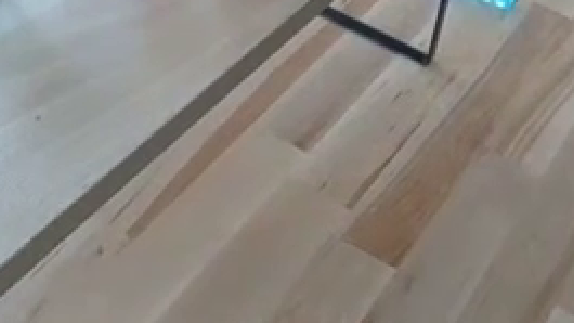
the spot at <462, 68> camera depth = 514 millimetres
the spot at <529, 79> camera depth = 508 millimetres
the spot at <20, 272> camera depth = 233 millimetres
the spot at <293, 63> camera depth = 513 millimetres
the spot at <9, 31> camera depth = 298 millimetres
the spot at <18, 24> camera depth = 300 millimetres
